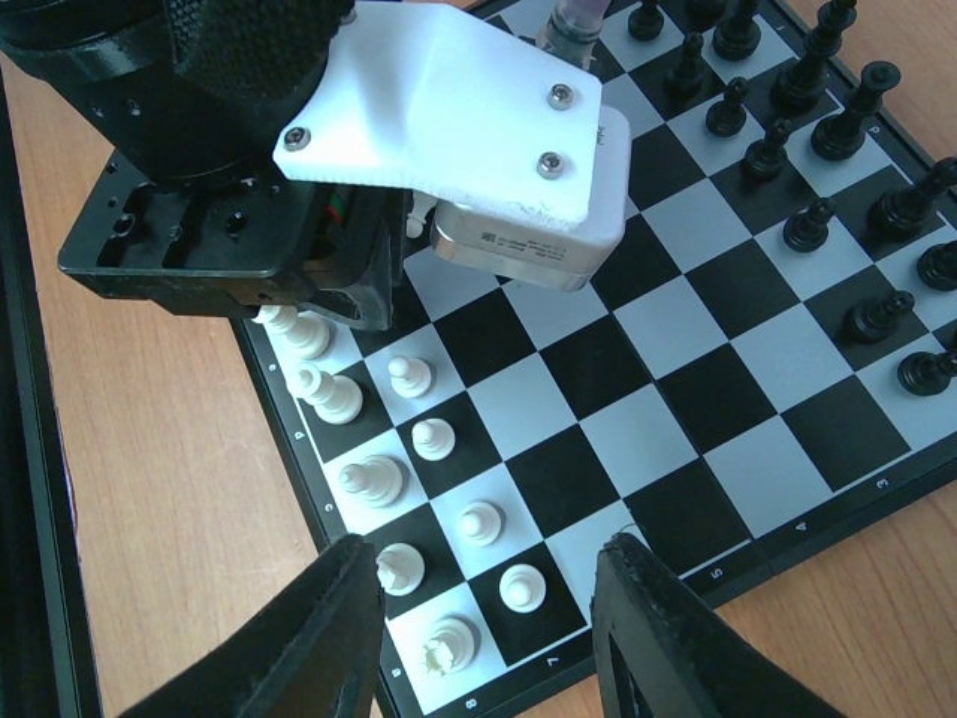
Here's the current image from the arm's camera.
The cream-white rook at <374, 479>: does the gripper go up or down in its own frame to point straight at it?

Down.

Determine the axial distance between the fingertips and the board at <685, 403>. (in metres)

0.118 m.

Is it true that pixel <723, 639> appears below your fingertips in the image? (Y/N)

Y.

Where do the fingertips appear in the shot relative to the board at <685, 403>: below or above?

Below.

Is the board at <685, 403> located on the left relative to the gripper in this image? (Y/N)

N.

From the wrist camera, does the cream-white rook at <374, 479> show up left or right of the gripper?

Left.

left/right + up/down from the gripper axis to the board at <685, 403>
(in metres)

Right 0.073 m, down 0.037 m.

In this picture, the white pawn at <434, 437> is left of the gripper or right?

Left.

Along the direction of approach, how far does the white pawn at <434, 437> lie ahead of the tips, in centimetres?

10.5 cm.

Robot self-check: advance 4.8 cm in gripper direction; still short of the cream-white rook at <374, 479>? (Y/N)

Y.

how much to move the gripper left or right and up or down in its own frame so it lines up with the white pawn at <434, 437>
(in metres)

Left 0.019 m, down 0.044 m.

